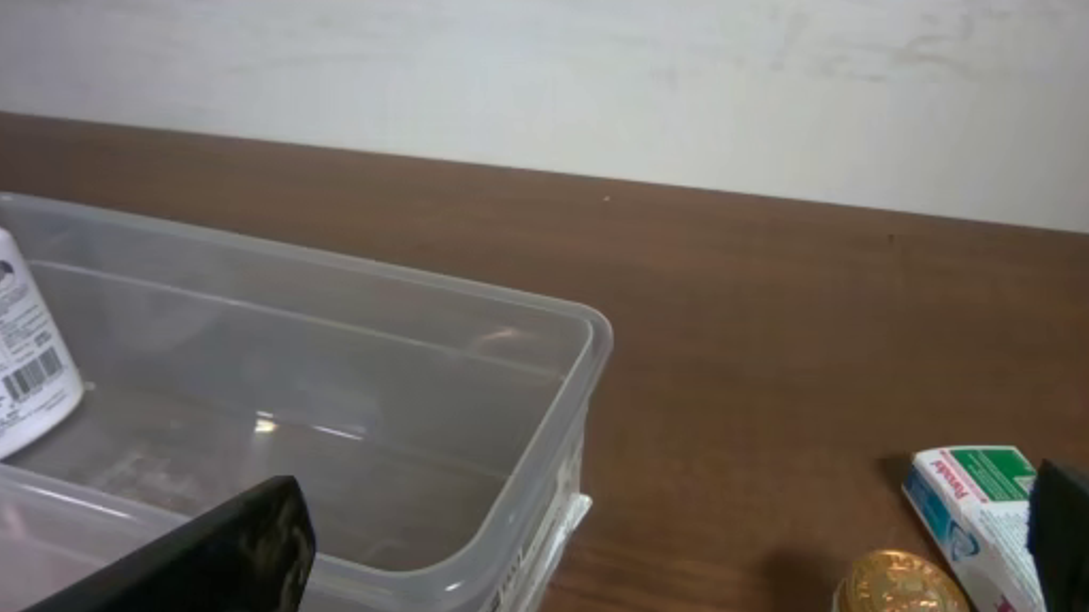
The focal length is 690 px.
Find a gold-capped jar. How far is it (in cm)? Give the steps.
Location: (900, 606)
Edge pixels: (834, 598), (964, 598)
Apparent span = 964 − 834 = 130 px
Actual span ≈ 4.2 cm
Depth = focal length × actual span ÷ apparent span = 690 × 4.2 ÷ 130 = 22.3 cm
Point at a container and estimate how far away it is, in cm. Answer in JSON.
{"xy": [376, 378], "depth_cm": 30.8}
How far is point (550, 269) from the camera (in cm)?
49.2
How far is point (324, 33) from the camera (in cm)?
61.9
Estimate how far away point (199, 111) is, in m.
0.677
